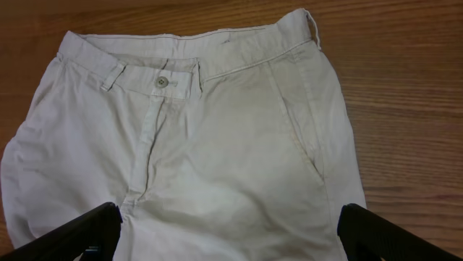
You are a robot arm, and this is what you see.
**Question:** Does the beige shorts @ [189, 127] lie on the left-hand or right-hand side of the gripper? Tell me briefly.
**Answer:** Confirmed: left.

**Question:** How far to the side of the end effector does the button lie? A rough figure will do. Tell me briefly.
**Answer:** I'd say 105 mm to the left.

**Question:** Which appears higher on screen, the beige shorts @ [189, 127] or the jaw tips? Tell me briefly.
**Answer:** In the picture, the beige shorts @ [189, 127] appears higher than the jaw tips.

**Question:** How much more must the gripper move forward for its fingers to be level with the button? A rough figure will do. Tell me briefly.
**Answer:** About 284 mm, forward only.

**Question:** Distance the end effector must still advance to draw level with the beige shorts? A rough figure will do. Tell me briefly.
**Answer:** Estimated 229 mm.

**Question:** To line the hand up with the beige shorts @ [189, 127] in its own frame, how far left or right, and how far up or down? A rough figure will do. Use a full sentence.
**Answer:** Move the gripper 58 mm to the left and 64 mm down.

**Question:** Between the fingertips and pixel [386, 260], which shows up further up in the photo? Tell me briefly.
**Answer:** The fingertips are further up in the photo.

